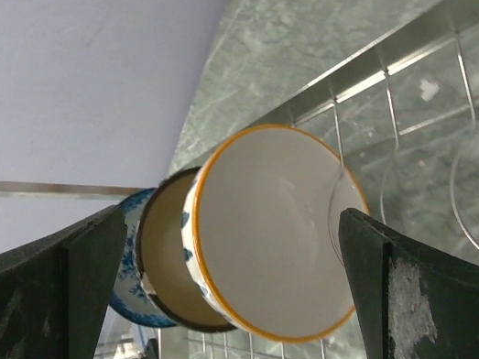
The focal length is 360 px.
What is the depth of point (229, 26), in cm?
45.3
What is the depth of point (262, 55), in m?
0.384
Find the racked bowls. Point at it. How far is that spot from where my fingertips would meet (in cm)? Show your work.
Where the fingertips would meet: pixel (237, 210), depth ~ 14.9 cm
Racked bowls: pixel (231, 218), depth ~ 17.8 cm
Ahead = object depth - fingertip depth = 17.8 - 14.9 = 2.9 cm
Right of the fingertips ~ -0.4 cm
Down from the fingertips ~ 0.7 cm
Total distance = sqrt(ahead**2 + right**2 + down**2) = sqrt(2.9**2 + (-0.4)**2 + 0.7**2) = 3.0 cm
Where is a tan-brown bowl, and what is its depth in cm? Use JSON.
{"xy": [160, 259], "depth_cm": 23.2}
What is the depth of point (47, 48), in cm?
43.7
